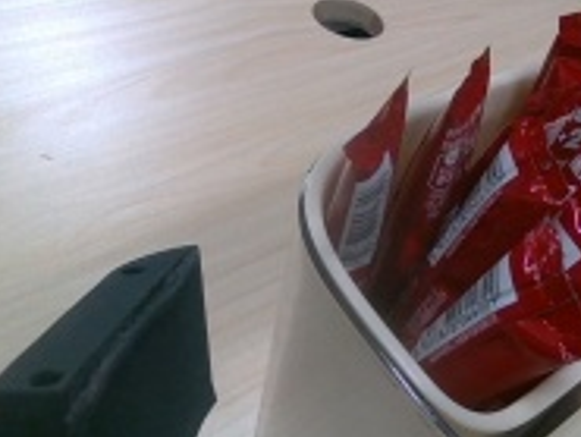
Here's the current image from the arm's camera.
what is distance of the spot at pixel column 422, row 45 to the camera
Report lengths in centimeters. 45.8 centimeters
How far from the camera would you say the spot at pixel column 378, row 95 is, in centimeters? 41.0 centimeters
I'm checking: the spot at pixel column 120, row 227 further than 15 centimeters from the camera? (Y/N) Y
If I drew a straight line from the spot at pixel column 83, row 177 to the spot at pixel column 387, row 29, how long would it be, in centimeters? 23.8 centimeters
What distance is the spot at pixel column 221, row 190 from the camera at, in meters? 0.334 meters
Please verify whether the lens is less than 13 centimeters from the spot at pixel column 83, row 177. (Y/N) N
